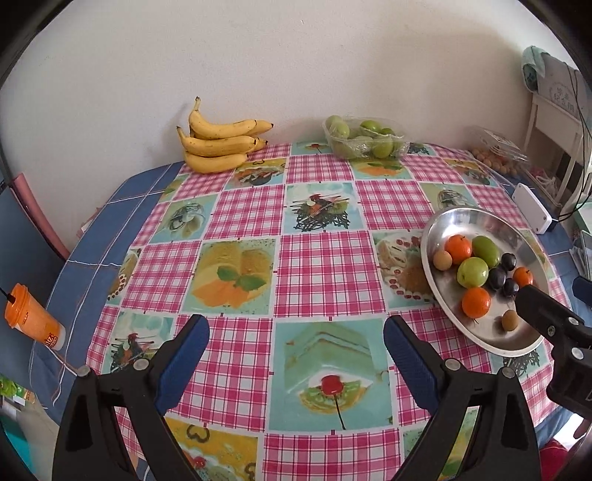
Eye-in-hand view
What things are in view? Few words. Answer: Bananas, fruit bowl, green fruit in a clear container, orange cup, tablecloth, robot grippers
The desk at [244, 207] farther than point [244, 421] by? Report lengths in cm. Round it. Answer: 20
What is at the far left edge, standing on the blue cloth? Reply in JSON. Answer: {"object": "orange cup"}
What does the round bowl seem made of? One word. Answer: Metal
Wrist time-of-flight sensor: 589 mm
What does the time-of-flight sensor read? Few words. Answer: 589 mm
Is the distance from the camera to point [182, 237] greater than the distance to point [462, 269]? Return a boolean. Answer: True
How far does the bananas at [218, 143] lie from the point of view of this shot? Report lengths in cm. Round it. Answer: 44
